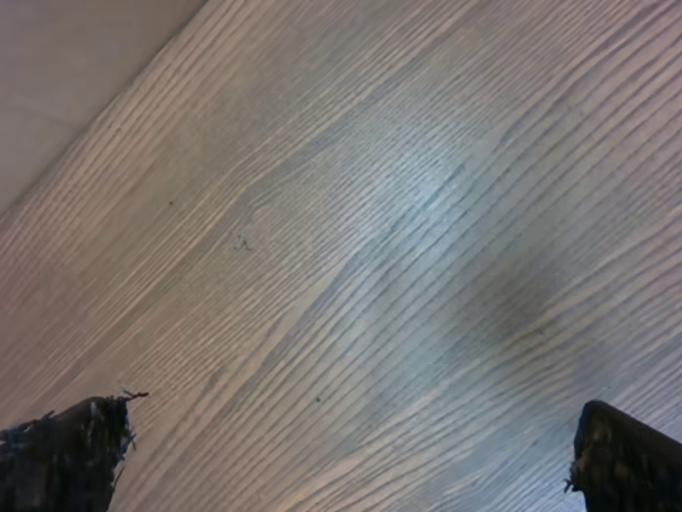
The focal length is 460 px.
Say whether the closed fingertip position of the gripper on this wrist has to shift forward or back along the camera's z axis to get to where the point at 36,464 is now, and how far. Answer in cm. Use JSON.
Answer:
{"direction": "back", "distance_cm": 2.5}

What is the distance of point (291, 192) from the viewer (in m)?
0.38

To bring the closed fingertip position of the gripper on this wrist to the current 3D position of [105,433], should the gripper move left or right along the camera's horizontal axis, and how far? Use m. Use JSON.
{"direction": "left", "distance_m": 0.047}

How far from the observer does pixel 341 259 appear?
1.221 ft

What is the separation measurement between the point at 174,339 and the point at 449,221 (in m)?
0.26

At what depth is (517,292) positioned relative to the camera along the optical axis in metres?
0.34

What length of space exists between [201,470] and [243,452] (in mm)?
45

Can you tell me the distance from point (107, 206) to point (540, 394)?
1.318 ft

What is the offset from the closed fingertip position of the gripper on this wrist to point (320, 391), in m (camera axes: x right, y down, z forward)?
(-0.019, 0.076, 0.282)

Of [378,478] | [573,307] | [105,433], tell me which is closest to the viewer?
[105,433]

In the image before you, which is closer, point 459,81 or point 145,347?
point 459,81

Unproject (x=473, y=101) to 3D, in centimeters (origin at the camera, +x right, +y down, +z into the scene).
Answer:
(10.1, -11.7, 34.6)

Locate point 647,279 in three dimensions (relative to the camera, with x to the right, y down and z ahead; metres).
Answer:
(0.216, 0.016, 0.316)

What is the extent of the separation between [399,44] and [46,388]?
44.9 cm

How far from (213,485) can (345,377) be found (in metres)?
0.16

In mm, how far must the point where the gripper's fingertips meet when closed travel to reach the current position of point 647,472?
52

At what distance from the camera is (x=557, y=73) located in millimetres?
330

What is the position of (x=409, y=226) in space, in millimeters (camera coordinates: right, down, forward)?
(54, -23, 358)

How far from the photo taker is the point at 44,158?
1.430 feet

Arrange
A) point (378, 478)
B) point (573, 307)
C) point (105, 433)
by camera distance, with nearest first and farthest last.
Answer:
point (105, 433)
point (573, 307)
point (378, 478)

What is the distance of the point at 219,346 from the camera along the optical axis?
0.40 m

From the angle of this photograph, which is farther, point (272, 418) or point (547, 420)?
point (272, 418)

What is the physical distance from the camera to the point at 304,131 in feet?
1.25

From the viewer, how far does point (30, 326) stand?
45.0 centimetres

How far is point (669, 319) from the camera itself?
31.3 centimetres

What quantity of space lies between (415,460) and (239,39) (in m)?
0.38
